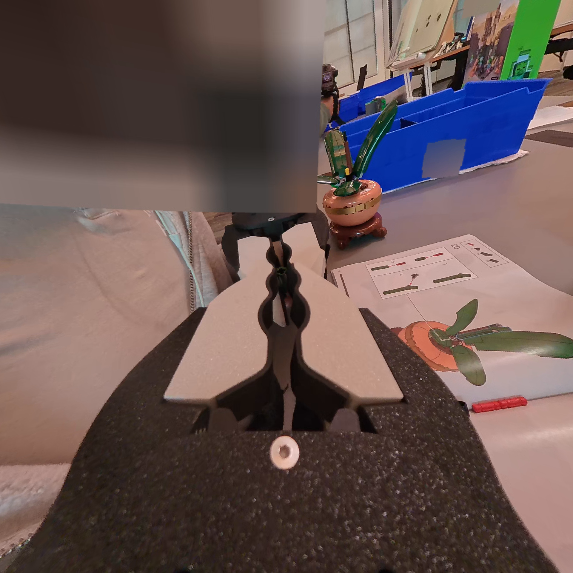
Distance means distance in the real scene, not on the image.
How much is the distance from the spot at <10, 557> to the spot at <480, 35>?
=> 1207 mm
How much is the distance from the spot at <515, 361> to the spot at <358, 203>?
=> 227 mm
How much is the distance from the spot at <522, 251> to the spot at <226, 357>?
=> 331 mm
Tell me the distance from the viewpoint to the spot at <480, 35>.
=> 674 mm
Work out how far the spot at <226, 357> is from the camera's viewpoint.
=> 74 mm
